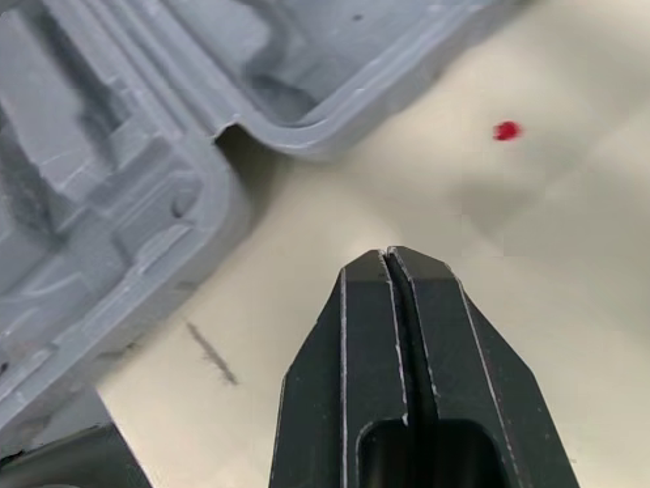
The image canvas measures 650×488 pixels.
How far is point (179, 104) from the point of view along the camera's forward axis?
12.6cm

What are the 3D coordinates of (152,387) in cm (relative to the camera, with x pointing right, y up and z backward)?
(-4.4, -3.7, -13.1)

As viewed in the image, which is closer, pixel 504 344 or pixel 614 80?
pixel 504 344

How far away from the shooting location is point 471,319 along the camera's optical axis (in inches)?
2.73

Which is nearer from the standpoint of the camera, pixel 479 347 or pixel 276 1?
pixel 479 347

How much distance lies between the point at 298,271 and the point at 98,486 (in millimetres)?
158

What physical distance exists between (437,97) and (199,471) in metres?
0.108

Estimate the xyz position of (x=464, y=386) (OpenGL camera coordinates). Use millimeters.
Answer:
(17, -17, -60)

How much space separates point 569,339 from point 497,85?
6.2 cm

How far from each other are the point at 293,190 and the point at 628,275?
0.261ft

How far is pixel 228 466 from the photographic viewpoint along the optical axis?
4.77 inches

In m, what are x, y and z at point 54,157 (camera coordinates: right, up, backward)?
(-0.072, 0.023, -0.138)

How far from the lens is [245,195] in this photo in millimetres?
125

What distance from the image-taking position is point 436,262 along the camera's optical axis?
3.58 inches

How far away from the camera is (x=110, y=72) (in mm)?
139

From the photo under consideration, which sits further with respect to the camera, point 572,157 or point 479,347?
point 572,157

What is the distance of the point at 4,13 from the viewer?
0.153 meters

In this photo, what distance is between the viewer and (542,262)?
112 mm

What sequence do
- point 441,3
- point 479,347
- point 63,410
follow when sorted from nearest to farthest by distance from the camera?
point 479,347 < point 441,3 < point 63,410

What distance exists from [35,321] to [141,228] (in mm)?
39

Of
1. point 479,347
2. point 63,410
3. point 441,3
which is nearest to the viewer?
point 479,347

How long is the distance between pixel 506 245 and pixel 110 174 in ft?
0.337

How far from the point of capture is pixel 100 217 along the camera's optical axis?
0.457 feet
